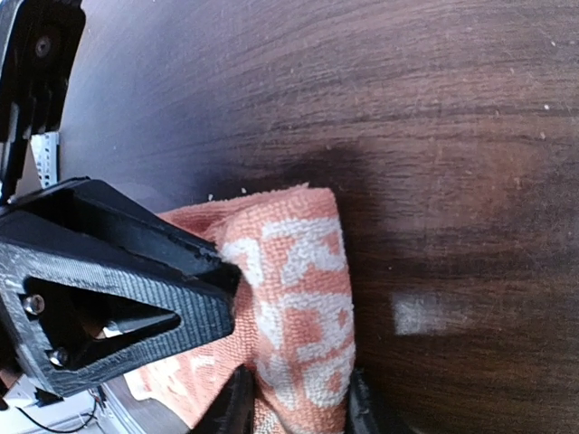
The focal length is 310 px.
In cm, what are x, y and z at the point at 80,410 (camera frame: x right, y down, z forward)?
(-52.2, 48.0, 51.6)

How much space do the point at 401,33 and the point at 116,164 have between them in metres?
0.209

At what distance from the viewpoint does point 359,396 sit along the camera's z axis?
0.072 meters

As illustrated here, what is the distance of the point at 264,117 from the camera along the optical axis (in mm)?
105

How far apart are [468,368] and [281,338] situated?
54 mm

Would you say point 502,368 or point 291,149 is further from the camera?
point 291,149

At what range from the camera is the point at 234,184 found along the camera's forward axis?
118mm

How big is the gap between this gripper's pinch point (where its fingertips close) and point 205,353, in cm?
4.1

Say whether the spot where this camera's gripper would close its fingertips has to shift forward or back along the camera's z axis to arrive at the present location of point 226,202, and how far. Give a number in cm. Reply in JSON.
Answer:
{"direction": "forward", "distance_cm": 1.8}

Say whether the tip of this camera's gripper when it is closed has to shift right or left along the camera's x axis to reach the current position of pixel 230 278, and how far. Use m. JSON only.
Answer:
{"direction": "left", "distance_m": 0.021}

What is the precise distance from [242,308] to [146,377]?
148 mm

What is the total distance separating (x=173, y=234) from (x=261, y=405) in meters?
0.063

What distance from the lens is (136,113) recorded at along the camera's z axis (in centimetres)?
17.3

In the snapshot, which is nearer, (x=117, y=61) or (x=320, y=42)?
(x=320, y=42)

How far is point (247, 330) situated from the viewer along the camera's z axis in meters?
0.086

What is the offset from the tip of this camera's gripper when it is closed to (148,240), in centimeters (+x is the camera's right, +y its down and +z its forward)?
(-5.2, -4.6, 0.6)

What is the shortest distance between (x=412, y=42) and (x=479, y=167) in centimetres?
3.8

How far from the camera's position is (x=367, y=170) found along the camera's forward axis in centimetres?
8.4

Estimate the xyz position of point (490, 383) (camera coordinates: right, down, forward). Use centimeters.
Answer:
(5.5, 4.7, 6.5)

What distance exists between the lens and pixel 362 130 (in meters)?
0.083

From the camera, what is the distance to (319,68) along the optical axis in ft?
0.291

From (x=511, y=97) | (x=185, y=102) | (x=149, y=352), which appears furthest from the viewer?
(x=185, y=102)

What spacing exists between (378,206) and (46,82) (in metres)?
0.120

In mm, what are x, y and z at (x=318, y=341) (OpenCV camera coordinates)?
(7, 33, 76)

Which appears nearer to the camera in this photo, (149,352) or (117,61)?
(149,352)

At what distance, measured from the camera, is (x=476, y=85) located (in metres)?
0.062

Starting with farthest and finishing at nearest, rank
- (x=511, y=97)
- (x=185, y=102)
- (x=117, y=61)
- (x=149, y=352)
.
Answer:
(x=117, y=61) > (x=185, y=102) > (x=149, y=352) > (x=511, y=97)
